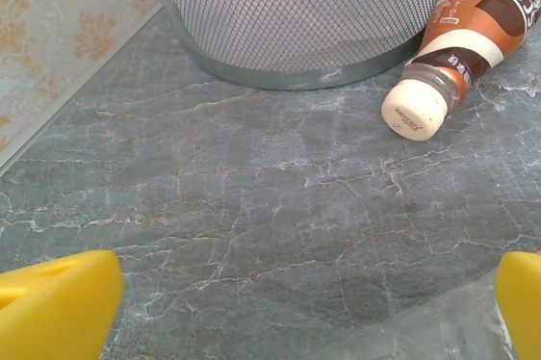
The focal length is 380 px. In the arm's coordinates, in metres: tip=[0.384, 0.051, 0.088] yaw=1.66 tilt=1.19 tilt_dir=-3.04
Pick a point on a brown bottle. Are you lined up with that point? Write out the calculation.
Brown bottle: pixel (491, 6)
Going straight down, the gripper lands at: (320, 347)
Gap right in the picture ≈ 0.102 m
Gap up in the picture ≈ 0.156 m
Picture right, in the arm's axes = (cos(yaw), sin(yaw)) = (cos(1.66), sin(1.66)) = (-0.089, 0.996)
Picture up, in the arm's axes = (-sin(yaw), cos(yaw)) = (-0.996, -0.089)
Move = gap right * picture right + gap up * picture up = 0.102 * (-0.089, 0.996) + 0.156 * (-0.996, -0.089) = (-0.164, 0.088) m
Goal = tip + move = (0.384, 0.051) + (-0.164, 0.088) = (0.220, 0.139) m
Distance to move = sqrt((-0.164)^2 + 0.088^2) = 0.186 m
Lined up (within 0.02 m)? 0.186 >= 0.02, so no
